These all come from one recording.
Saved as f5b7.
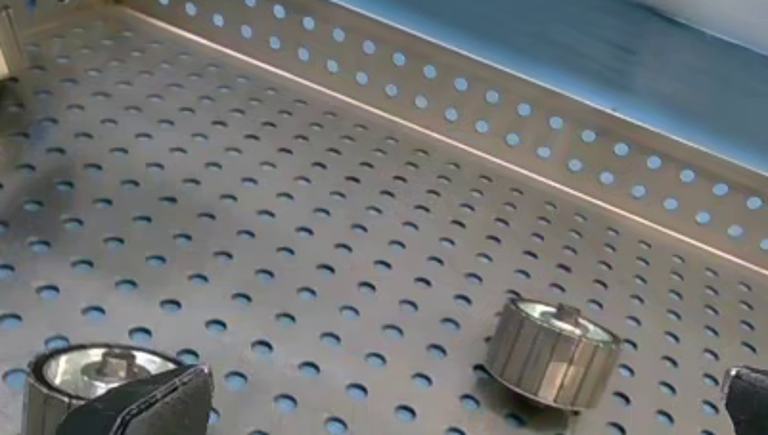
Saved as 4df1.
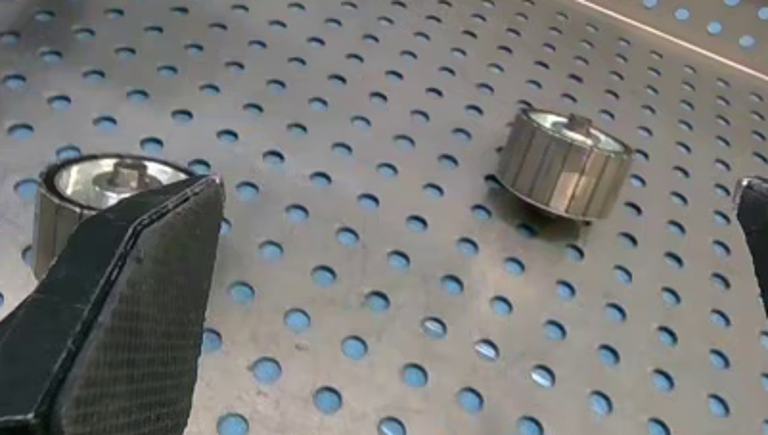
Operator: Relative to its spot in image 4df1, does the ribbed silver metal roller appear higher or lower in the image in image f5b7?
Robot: lower
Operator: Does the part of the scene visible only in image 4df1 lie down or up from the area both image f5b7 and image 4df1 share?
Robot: down
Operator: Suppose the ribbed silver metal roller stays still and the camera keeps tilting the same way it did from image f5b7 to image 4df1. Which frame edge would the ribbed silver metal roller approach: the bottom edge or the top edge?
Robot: the top edge
